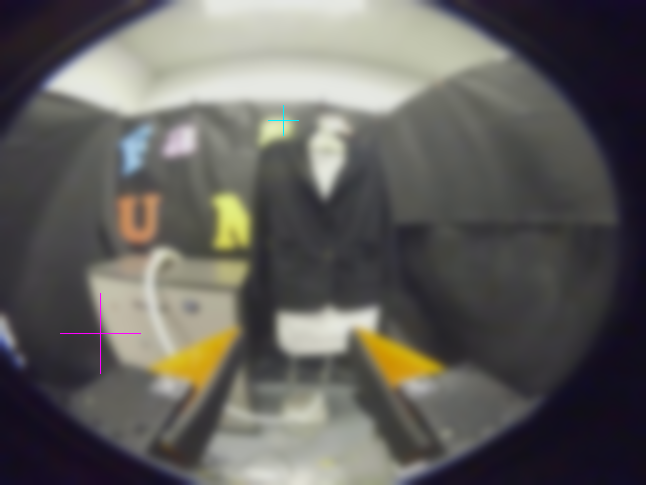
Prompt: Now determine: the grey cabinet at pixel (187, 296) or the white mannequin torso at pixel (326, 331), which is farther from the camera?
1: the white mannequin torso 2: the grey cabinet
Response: 1

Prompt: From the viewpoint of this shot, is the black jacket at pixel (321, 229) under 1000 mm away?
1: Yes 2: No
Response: 1

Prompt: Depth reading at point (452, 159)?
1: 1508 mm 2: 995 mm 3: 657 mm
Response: 3

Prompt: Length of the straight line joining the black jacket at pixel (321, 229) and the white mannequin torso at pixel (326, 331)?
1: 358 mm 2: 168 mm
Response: 1

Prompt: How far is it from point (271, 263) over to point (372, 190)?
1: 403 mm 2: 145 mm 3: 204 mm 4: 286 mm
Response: 1

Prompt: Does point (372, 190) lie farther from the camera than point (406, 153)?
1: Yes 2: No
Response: 2

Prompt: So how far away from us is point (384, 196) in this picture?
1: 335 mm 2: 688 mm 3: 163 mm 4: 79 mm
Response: 2

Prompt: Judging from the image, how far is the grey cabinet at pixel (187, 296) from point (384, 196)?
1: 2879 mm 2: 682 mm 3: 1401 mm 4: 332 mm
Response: 2

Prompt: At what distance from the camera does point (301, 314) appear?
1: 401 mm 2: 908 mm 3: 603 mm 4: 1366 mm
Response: 3

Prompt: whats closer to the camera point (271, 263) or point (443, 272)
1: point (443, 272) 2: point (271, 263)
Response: 2

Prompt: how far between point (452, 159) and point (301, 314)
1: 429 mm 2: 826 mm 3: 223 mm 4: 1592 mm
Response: 2

